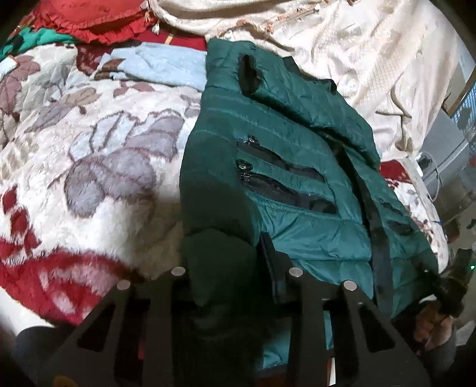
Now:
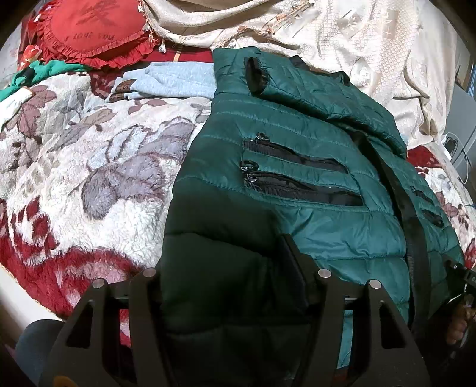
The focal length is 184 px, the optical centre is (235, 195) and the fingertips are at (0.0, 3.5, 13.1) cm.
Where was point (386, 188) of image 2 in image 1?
[358, 199]
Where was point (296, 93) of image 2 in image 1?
[286, 98]
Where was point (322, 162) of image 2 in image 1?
[304, 170]
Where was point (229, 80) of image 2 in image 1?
[221, 74]
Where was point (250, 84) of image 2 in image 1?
[242, 81]
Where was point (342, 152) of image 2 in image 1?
[322, 162]
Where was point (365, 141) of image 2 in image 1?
[343, 152]
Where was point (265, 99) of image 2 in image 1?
[255, 100]
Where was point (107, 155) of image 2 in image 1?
[91, 144]
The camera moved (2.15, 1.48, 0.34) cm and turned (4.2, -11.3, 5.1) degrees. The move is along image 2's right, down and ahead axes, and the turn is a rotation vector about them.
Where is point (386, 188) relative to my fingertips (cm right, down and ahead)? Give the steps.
Match in image 1: (358, 199)
Lens distortion: too large to triangulate
Estimated depth ≈ 15.2 cm
Right of the camera ≈ 16.7 cm
Down from the camera ≈ -0.8 cm
From the fingertips = (right, down, depth) - fingertips = (16.7, -0.8, 15.2) - (0.0, 3.5, 13.1) = (16.7, -4.3, 2.1) cm
If I closed now, would that point be between the fingertips? no
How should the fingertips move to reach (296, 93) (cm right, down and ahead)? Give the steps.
Match in image 1: (286, 98)
Lens distortion: too large to triangulate
Estimated depth ≈ 23.2 cm
Right of the camera ≈ 9.0 cm
Down from the camera ≈ -15.3 cm
From the fingertips = (right, down, depth) - fingertips = (9.0, -15.3, 23.2) - (0.0, 3.5, 13.1) = (9.0, -18.8, 10.1) cm
If I closed now, would that point be between the fingertips? no
